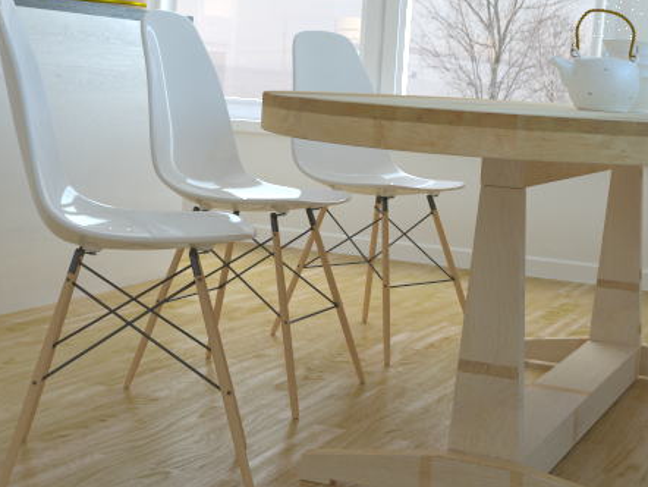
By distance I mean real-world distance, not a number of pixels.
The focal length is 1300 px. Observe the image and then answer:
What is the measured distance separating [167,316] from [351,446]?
4.57 feet

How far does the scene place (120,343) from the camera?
11.7 feet

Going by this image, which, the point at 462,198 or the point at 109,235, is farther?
the point at 462,198

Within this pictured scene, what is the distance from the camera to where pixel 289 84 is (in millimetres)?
5798

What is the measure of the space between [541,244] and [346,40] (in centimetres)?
169

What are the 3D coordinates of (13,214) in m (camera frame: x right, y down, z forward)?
(-0.92, -0.09, 3.86)

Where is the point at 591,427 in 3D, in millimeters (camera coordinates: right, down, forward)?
(612, 418, 3019)

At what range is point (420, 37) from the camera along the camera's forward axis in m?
5.53

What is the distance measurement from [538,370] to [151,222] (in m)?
1.45

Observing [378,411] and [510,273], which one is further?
[378,411]

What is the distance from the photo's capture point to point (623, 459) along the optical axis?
2.78m

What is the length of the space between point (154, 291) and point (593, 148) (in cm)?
273

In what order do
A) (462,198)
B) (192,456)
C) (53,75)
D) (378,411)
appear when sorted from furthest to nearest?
1. (462,198)
2. (53,75)
3. (378,411)
4. (192,456)

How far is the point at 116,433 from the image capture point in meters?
2.72

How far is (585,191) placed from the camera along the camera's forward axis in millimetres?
5223

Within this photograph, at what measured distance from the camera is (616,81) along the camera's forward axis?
2.60 metres

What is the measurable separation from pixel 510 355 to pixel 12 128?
78.2 inches

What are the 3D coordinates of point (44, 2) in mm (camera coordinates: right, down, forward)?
(-843, -726, 3863)

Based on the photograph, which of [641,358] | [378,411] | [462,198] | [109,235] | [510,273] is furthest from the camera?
[462,198]

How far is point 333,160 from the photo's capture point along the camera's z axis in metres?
3.87

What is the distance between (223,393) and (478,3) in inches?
137

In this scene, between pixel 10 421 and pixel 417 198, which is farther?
pixel 417 198

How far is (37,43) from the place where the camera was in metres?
3.86
